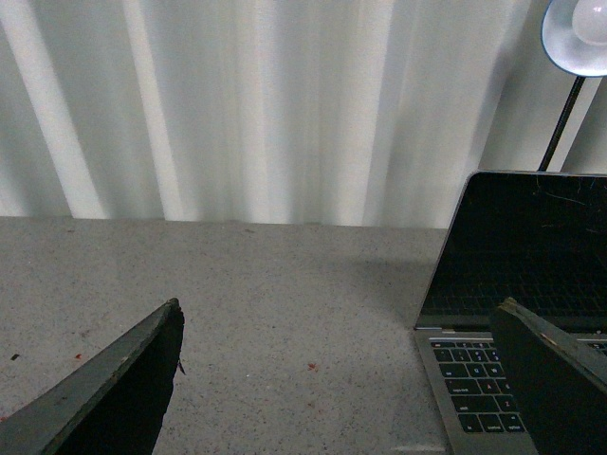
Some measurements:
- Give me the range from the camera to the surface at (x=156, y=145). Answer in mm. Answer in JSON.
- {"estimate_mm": 557}
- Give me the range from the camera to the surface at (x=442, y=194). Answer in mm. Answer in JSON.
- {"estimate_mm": 625}
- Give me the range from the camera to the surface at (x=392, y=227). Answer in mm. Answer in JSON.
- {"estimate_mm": 674}
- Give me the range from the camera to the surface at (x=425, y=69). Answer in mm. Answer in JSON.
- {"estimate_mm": 529}
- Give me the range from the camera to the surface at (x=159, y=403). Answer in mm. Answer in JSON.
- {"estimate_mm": 87}
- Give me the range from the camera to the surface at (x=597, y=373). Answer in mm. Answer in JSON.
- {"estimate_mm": 73}
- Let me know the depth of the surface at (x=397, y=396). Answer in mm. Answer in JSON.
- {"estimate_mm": 367}
